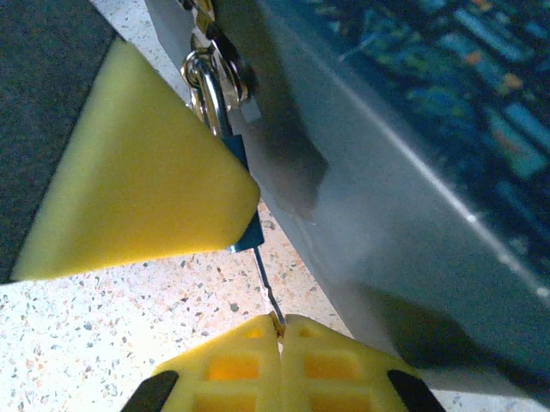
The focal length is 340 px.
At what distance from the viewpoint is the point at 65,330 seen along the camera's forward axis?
153 millimetres

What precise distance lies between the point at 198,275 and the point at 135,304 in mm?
32

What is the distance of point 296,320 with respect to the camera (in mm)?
86

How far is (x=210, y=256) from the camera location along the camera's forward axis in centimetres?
14.6

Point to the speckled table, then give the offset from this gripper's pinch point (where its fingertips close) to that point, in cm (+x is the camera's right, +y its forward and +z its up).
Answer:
(129,325), offset (-6.5, 5.3, -1.6)

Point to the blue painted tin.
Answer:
[447, 112]

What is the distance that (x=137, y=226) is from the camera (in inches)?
2.00

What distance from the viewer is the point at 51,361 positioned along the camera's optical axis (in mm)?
150

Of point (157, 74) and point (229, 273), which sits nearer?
point (157, 74)

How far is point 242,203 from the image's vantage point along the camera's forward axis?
0.219 feet

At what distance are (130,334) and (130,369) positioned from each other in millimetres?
14

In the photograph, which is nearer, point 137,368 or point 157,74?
point 157,74

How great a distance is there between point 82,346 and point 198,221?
128 mm

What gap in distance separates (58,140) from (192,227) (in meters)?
0.025

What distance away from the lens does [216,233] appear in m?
0.065

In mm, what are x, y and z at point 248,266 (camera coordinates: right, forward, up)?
(-11, 140, -24)

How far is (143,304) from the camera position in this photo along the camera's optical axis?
5.80 inches

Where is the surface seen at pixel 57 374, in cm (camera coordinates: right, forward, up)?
(-9.7, 14.7, -7.3)
